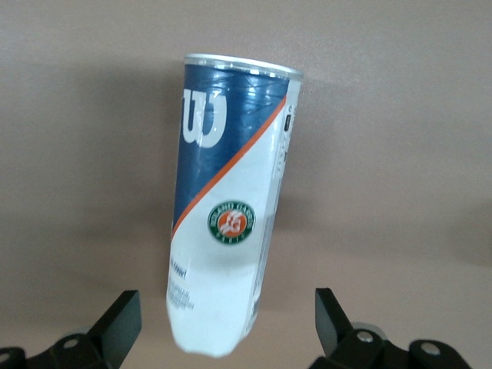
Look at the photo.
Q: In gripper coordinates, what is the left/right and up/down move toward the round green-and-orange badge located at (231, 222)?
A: right 1 mm; up 34 mm
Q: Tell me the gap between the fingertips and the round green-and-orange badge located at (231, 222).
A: approximately 43 mm
